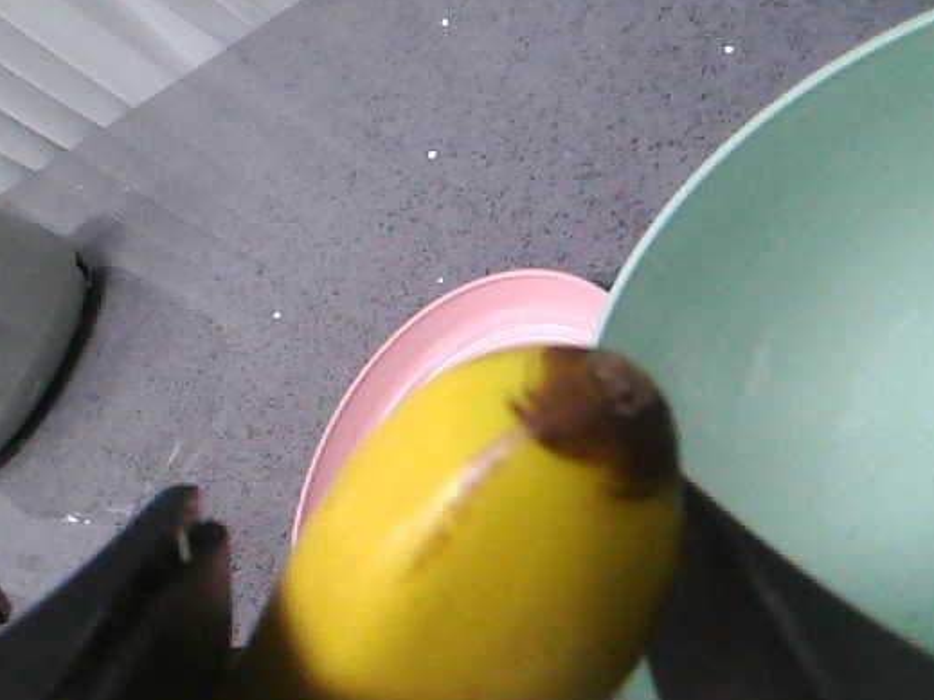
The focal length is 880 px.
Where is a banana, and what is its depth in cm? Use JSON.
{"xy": [463, 603], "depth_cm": 8.2}
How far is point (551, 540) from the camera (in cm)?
7.9
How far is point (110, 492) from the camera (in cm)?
62.4
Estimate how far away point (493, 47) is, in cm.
53.8
